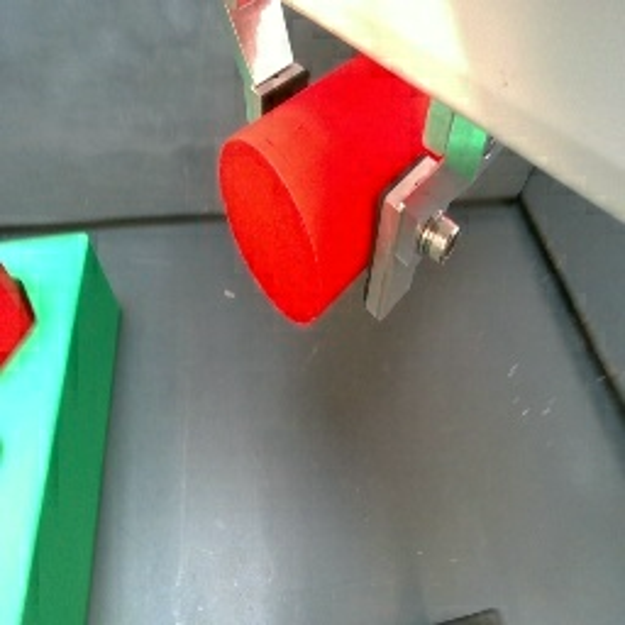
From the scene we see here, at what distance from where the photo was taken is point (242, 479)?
199 millimetres

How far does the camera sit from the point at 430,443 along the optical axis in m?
0.211

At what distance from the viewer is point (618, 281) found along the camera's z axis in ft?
0.767

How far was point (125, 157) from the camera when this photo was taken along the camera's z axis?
267 millimetres

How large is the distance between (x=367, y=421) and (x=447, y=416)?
47 mm

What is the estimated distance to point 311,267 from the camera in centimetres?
11.5

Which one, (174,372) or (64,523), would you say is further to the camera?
(174,372)

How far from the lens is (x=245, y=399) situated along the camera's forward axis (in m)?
0.220

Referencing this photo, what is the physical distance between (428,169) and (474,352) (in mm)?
154

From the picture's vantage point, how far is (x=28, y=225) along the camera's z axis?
270 mm

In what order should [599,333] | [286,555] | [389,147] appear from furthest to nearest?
[599,333] → [286,555] → [389,147]

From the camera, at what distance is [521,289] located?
0.264m

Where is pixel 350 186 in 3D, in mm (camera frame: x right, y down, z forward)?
(14, -29, 117)

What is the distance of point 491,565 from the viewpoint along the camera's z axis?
7.22 inches

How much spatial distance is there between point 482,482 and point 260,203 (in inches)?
6.44

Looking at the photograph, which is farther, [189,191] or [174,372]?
[189,191]

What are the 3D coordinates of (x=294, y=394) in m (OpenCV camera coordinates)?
(-0.006, 0.034, 0.222)

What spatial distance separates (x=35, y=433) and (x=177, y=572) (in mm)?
78

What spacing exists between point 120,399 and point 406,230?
0.180 metres

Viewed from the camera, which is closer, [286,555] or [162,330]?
[286,555]

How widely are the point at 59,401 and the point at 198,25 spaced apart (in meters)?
0.201

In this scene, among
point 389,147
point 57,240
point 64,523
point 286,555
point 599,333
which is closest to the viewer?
point 389,147

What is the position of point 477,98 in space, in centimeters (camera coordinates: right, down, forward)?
(3.0, -2.8, 6.6)
